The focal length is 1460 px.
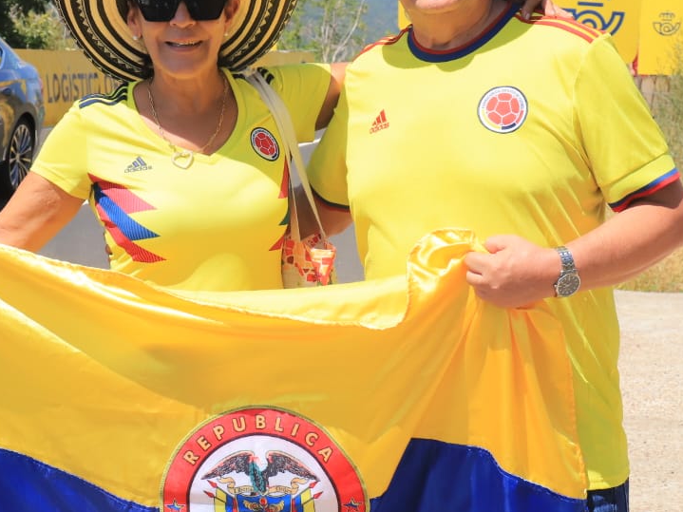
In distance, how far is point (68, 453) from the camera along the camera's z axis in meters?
2.99

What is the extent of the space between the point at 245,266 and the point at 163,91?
1.56ft

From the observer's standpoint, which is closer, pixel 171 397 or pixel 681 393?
pixel 171 397

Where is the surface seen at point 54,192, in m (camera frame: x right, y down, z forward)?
(-0.64, -0.14, 3.24)

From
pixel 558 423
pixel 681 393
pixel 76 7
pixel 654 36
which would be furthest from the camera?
pixel 654 36

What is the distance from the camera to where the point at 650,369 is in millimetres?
8201

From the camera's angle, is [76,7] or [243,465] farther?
[76,7]

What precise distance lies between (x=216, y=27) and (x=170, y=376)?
0.84 metres

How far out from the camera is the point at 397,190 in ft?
9.44

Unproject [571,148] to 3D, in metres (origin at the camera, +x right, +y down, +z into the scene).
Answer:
(0.44, -0.21, 2.80)

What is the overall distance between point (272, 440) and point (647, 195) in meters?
0.86

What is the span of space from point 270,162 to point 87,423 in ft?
2.28

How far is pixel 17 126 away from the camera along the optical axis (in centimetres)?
1488

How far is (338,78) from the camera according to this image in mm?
3360

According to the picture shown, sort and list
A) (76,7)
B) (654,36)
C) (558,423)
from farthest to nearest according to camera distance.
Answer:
1. (654,36)
2. (76,7)
3. (558,423)

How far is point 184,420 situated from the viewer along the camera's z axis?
2901 mm

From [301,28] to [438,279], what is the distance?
171 feet

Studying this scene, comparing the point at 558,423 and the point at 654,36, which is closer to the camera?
the point at 558,423

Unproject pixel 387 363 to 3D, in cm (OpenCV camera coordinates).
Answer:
(9, 21, 287)

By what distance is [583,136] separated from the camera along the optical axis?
2770 mm

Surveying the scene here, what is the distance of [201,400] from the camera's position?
2887 millimetres

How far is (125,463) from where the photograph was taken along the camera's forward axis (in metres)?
2.94

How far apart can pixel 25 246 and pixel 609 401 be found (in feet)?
4.30
